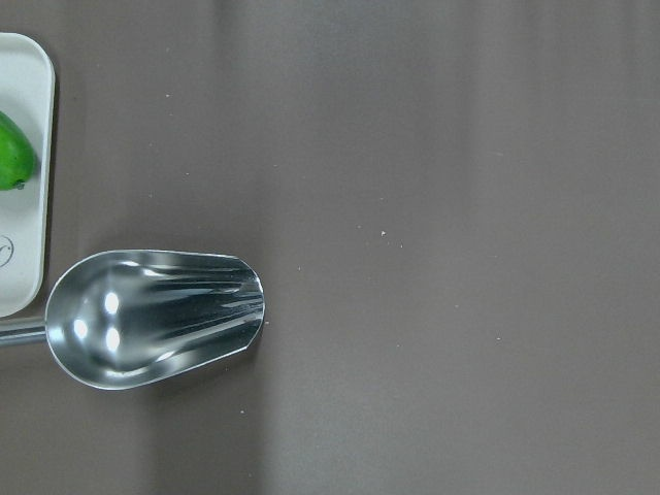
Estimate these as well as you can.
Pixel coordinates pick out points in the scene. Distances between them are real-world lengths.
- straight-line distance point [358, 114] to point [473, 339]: 7.7in
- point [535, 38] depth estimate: 14.5in
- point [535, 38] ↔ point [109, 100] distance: 13.2in
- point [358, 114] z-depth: 14.6in
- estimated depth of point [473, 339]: 14.4in
